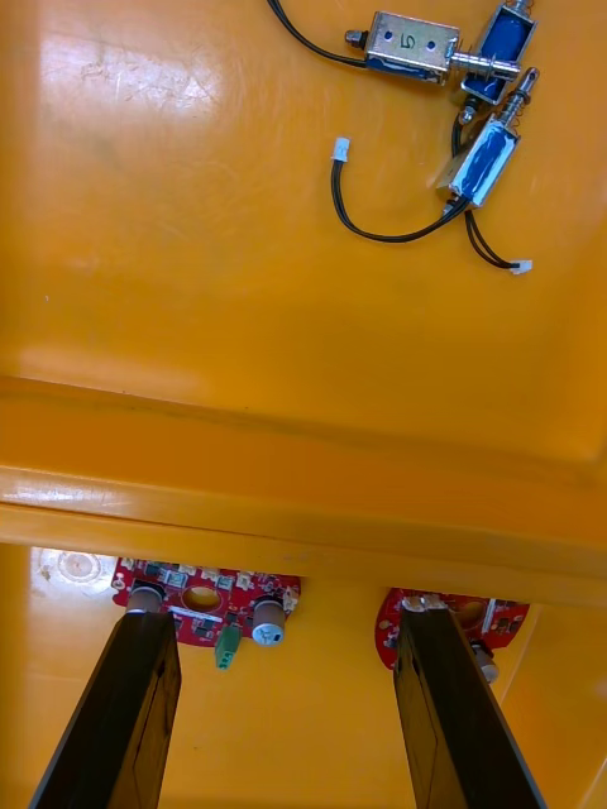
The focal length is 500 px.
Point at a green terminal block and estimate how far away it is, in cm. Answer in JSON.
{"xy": [228, 641], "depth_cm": 25.7}
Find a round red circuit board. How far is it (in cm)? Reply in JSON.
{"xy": [492, 622], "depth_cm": 27.2}
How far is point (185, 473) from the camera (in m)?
0.179
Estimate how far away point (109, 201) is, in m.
0.197
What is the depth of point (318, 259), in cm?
20.9
